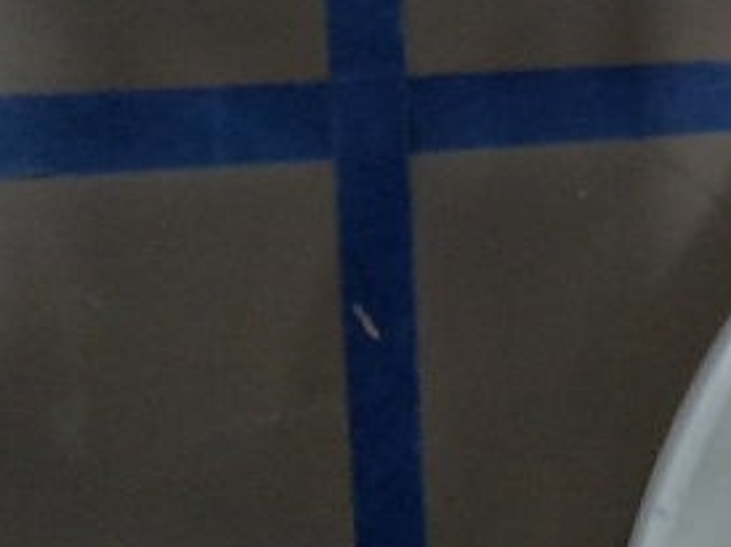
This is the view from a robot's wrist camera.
What depth does the camera see the spot at x=546, y=511 at?
Roughly 17.5 cm from the viewpoint.
From the camera, how far is the spot at x=200, y=452?
It's roughly 16.2 cm from the lens.
How far off is the spot at x=671, y=213 from whoever took this picture?
That's 17.3 cm.
How far is the spot at x=304, y=73 from where the picture was taken?
Approximately 16.0 cm.
Determine the distance from the spot at x=695, y=519 to the spot at x=336, y=261.
Looks like 6.4 cm.
Any idea how far the spot at x=546, y=511 is from the spot at x=437, y=203?
My estimate is 4.8 cm.
